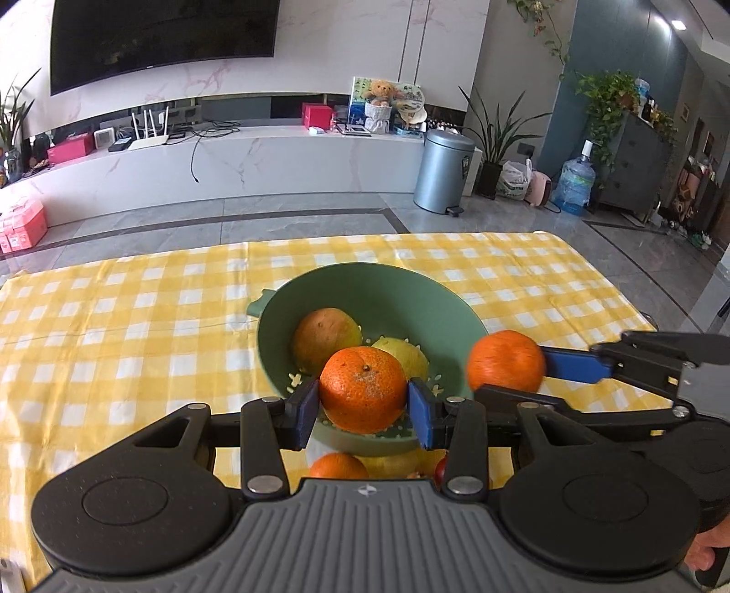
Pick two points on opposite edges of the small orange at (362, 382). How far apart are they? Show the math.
Physical size ≈ 3.9 cm
Opposite edges: (362, 346), (362, 434)
Apparent size = 434 - 346 = 88 px
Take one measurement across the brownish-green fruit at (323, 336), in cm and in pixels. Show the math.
Physical size ≈ 6.4 cm
Opposite edges: (294, 359), (350, 317)
Apparent size = √((350 - 294)² + (359 - 317)²) = 70 px
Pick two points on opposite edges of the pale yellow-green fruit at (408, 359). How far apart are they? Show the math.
Physical size ≈ 5.1 cm
Opposite edges: (385, 337), (427, 377)
Apparent size = √((427 - 385)² + (377 - 337)²) = 58 px
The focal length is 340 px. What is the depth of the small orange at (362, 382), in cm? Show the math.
Depth = focal length × physical size / apparent size = 340 × 3.9 / 88 = 15.1 cm
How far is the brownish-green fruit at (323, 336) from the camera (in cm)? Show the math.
Depth = focal length × physical size / apparent size = 340 × 6.4 / 70 = 31.1 cm
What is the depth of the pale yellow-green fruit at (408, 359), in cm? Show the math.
Depth = focal length × physical size / apparent size = 340 × 5.1 / 58 = 29.9 cm
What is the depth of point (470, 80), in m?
1.673
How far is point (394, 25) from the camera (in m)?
1.353
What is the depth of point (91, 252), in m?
1.070
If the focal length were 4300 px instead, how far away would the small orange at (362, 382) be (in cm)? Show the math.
Depth = focal length × physical size / apparent size = 4300 × 3.9 / 88 = 190.6 cm
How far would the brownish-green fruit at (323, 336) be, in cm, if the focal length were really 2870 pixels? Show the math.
Depth = focal length × physical size / apparent size = 2870 × 6.4 / 70 = 262.4 cm
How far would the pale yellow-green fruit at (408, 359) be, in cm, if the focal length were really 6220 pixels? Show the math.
Depth = focal length × physical size / apparent size = 6220 × 5.1 / 58 = 546.9 cm
